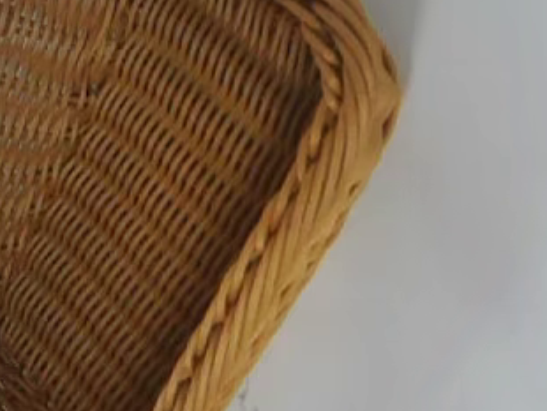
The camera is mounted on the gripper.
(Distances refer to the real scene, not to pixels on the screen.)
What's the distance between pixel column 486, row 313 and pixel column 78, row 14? 0.188 m
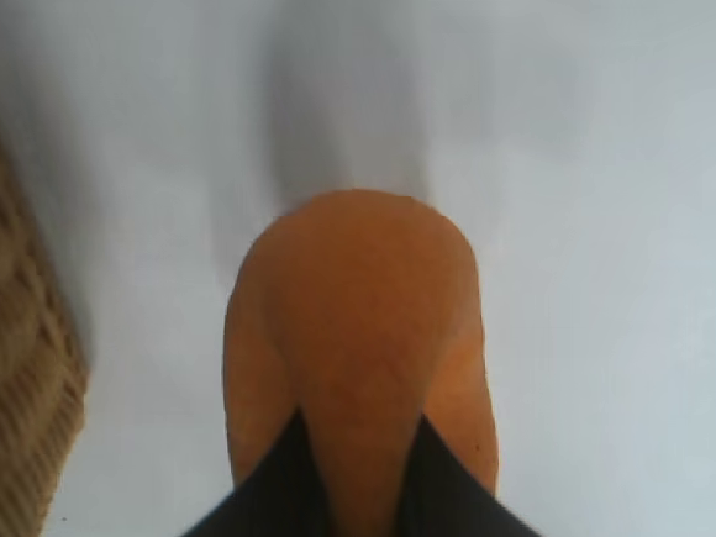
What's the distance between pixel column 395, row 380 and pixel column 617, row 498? 0.162 m
